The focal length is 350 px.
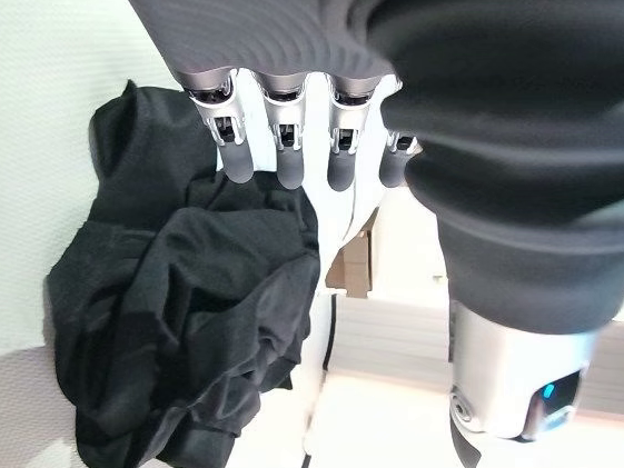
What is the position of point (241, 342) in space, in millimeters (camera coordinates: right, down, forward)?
(-47, 74, 230)

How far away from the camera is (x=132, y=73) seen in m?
0.252

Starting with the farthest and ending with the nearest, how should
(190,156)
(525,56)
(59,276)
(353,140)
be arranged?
(190,156) → (59,276) → (353,140) → (525,56)

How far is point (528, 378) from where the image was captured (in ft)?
0.307

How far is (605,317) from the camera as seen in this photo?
71 millimetres

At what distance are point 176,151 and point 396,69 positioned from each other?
0.217m

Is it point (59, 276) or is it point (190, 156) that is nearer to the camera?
point (59, 276)

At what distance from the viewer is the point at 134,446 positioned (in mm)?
223

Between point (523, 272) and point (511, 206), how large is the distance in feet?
0.056

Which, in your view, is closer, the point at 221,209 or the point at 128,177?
the point at 128,177

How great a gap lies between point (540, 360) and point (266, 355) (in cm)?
26.1

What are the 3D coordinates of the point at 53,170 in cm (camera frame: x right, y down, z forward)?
(-15.7, -3.9, 21.3)

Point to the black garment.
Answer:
(185,325)

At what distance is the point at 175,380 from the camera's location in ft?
0.744

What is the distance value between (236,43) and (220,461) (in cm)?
30.0

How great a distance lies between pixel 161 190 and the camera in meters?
0.244

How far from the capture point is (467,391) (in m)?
0.112

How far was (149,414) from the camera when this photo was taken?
22.7 centimetres
